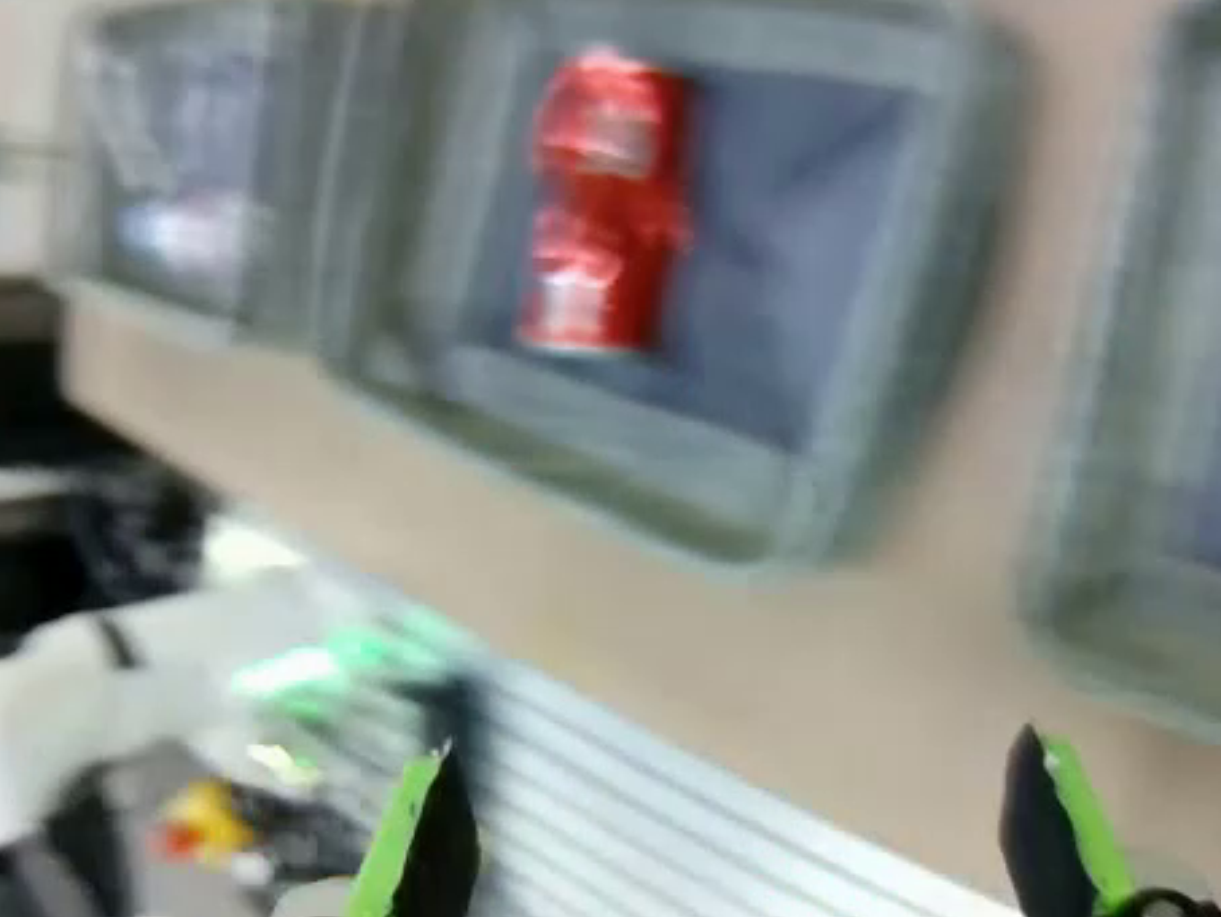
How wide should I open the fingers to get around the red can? 2.3 inches
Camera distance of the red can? 15.8 inches
